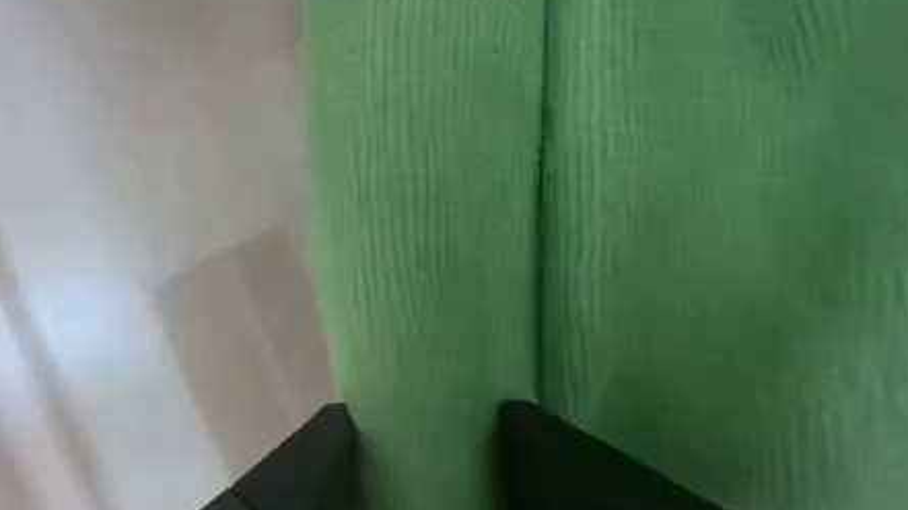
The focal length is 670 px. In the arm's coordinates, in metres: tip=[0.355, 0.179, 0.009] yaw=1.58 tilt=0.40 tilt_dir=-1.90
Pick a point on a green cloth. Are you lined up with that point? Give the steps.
Green cloth: at (664, 136)
Where the gripper would land: (428, 424)
Offset right in the picture ≈ 0.031 m
Offset up in the picture ≈ 0.046 m
Picture right, in the arm's axes = (cos(yaw), sin(yaw)) = (cos(1.58), sin(1.58)) = (-0.009, 1.000)
Picture up, in the arm's axes = (-sin(yaw), cos(yaw)) = (-1.000, -0.009)
Move = offset right × picture right + offset up × picture up = 0.031 × (-0.009, 1.000) + 0.046 × (-1.000, -0.009) = (-0.046, 0.031) m
Goal = tip + move = (0.355, 0.179) + (-0.046, 0.031) = (0.309, 0.210) m
Length of the move = √((-0.046)² + 0.031²) = 0.055 m
Lined up (within 0.02 m)? 0.055 ≥ 0.02, so no
